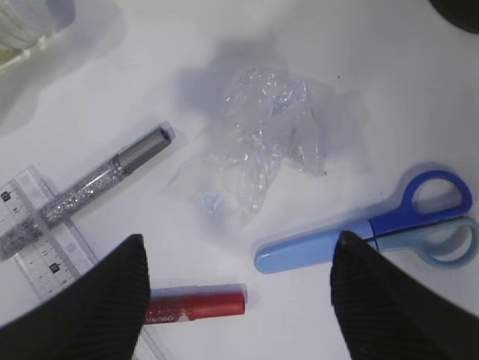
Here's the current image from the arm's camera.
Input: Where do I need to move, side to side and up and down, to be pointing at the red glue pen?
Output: left by 37 mm; down by 91 mm
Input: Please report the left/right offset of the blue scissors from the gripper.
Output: right by 90 mm
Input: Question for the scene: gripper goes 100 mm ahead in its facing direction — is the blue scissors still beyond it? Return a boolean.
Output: false
